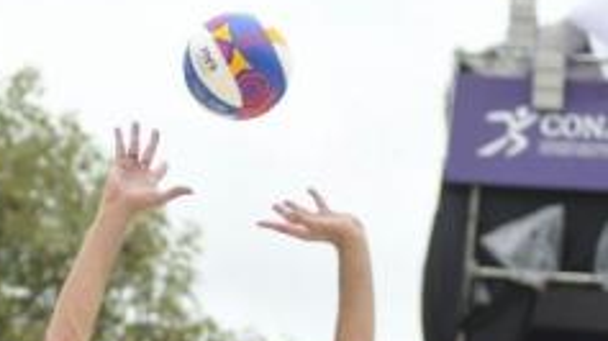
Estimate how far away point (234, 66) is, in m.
8.109
